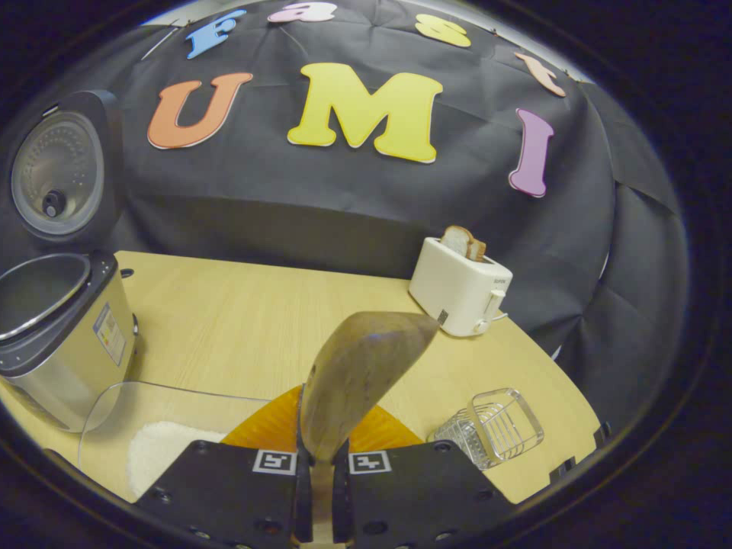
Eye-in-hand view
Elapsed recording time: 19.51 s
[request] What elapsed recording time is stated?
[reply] 19.51 s
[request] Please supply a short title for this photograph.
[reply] Tabletop Before a Lettered Black Backdrop
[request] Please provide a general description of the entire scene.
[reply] A wide-angle view shows a light wooden table with a white toaster holding bread, a wire basket, a metallic appliance and a clear container with white contents. Behind the table, colourful letters are attached to a black cloth backdrop, and a dark round speaker-like object is at the left.
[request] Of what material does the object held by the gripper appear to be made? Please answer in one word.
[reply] Wood
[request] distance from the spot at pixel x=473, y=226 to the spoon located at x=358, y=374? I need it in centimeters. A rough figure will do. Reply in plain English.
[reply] approx 67 centimeters
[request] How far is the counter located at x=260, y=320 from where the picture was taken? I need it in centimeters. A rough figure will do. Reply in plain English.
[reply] Somewhere near 39 centimeters.
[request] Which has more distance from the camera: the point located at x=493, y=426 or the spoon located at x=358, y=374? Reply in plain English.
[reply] The point located at x=493, y=426 is further.
